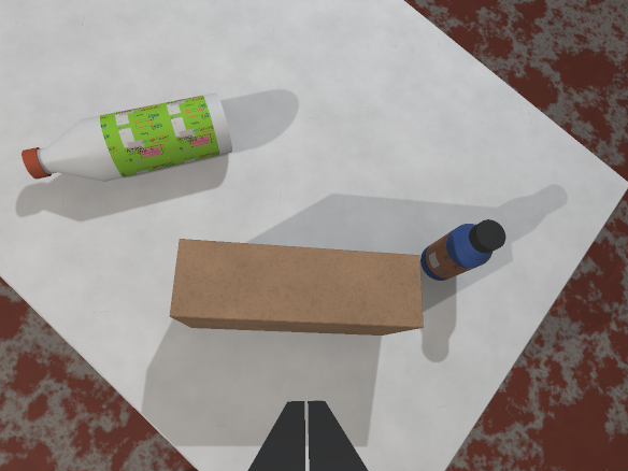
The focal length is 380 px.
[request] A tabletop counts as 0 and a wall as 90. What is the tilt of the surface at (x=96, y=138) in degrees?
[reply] 13
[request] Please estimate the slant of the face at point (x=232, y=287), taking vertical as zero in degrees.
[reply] 90
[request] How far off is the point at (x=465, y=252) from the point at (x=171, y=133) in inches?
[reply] 12.7
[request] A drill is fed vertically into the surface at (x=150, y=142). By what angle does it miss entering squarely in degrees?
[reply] 39
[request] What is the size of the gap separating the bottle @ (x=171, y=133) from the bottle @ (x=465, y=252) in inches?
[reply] 10.0
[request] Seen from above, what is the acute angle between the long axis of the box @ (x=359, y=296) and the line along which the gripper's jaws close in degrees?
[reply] 3
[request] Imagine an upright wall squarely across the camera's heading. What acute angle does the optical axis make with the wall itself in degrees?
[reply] 20
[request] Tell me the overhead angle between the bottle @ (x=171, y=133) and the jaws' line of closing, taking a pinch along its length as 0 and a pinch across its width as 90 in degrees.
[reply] 18
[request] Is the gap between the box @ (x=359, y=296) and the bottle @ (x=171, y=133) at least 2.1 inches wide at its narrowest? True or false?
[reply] true
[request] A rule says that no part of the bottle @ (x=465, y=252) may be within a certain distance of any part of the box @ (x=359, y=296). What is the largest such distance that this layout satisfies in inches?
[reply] 2.2
